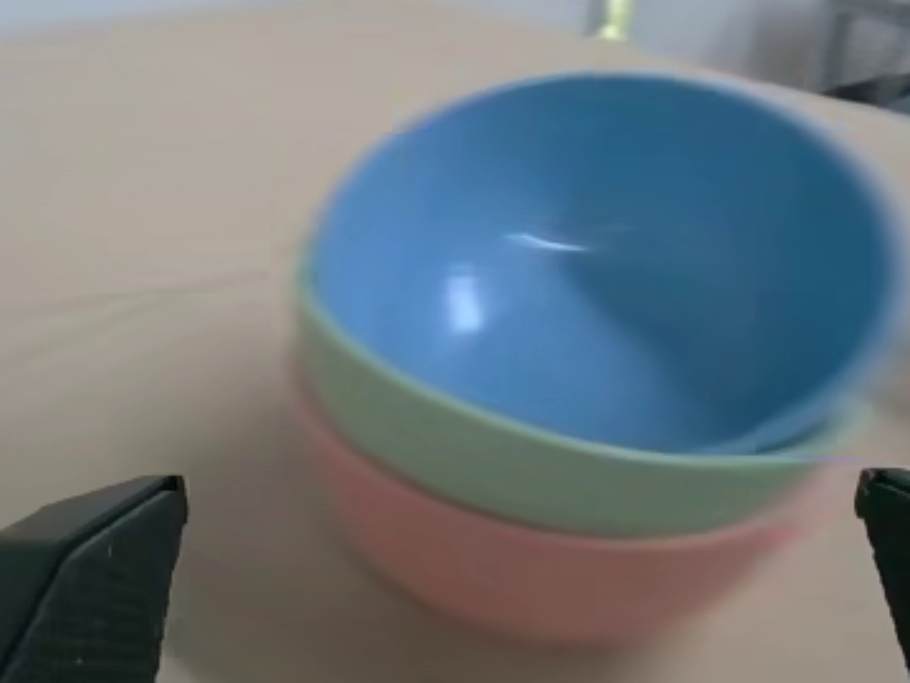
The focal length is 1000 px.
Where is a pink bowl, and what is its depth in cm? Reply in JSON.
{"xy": [506, 567], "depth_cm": 20.5}
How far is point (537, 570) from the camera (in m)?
0.20
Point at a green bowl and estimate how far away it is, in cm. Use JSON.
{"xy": [481, 449], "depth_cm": 18.9}
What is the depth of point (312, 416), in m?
0.22
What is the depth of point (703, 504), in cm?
19.1
